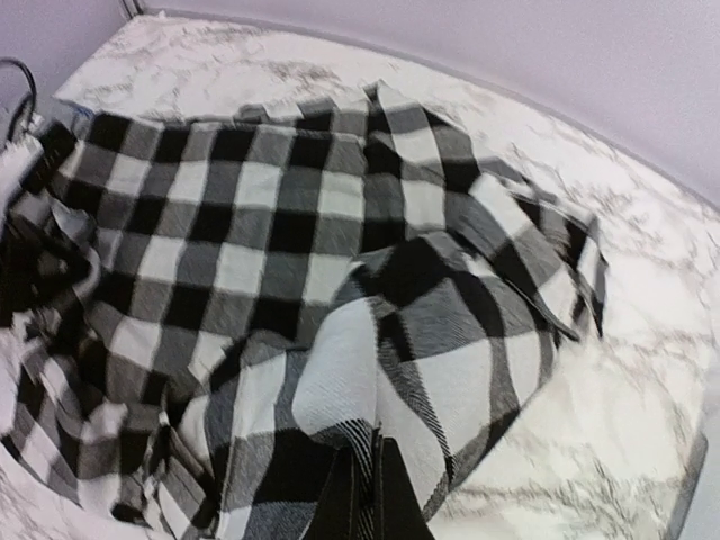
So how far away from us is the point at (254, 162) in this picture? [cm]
33.2 cm, roughly.

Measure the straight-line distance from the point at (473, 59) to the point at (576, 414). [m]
Close to 0.391 m.

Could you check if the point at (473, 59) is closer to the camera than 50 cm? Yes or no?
Yes.

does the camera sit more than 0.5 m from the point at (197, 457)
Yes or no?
No.

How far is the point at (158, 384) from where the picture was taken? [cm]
Approximately 27.5 cm.

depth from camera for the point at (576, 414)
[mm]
260 mm or so.

